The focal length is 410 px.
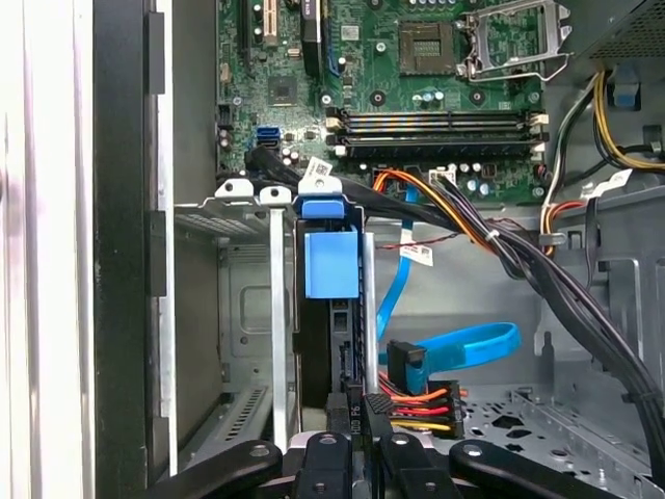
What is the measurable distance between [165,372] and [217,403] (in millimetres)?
149

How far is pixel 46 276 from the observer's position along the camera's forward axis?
0.322 metres

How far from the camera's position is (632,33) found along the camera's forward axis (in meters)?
0.252

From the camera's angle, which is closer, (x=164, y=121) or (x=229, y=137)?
(x=164, y=121)

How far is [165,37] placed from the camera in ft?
0.508

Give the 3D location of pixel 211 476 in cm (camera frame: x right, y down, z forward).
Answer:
(-2.8, 5.2, 9.6)

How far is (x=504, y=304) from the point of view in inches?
12.64

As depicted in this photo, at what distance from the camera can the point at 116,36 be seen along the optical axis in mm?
148

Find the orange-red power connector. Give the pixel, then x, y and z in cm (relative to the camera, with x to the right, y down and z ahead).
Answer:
(416,399), at (3.6, 6.1, 17.2)

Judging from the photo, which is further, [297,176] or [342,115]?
[342,115]

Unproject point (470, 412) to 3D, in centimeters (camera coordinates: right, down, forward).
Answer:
(9.9, 11.1, 28.9)

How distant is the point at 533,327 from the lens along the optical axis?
12.61 inches

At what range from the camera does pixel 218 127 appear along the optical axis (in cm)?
29.4

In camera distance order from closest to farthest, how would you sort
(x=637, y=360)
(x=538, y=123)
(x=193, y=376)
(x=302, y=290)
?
(x=302, y=290)
(x=637, y=360)
(x=193, y=376)
(x=538, y=123)

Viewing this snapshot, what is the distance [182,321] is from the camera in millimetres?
223

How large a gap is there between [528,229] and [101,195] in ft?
0.932

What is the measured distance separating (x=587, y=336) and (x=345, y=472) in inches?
6.27

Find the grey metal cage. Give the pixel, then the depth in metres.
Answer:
(244, 313), 0.316 metres

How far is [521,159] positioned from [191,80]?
9.29 inches
